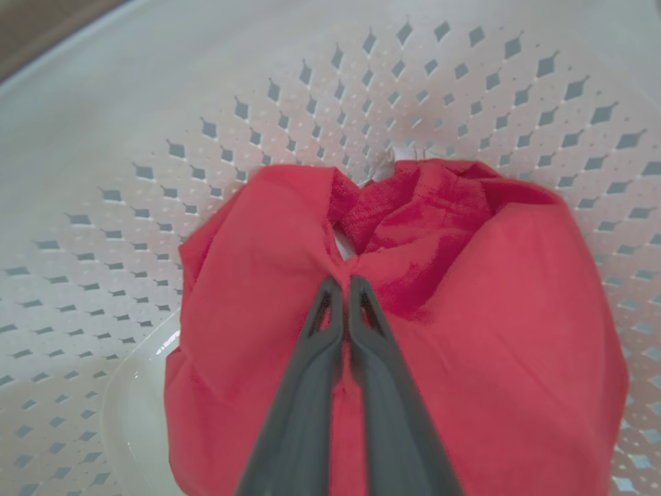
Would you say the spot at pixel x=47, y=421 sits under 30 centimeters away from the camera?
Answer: Yep.
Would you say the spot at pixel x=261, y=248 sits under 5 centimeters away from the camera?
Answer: Nope.
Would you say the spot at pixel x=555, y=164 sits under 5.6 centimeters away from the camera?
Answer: Nope.
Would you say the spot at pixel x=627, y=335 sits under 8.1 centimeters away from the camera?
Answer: Nope.
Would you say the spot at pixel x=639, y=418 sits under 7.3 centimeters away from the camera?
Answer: Nope.
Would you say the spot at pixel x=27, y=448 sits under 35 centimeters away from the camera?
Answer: Yep.
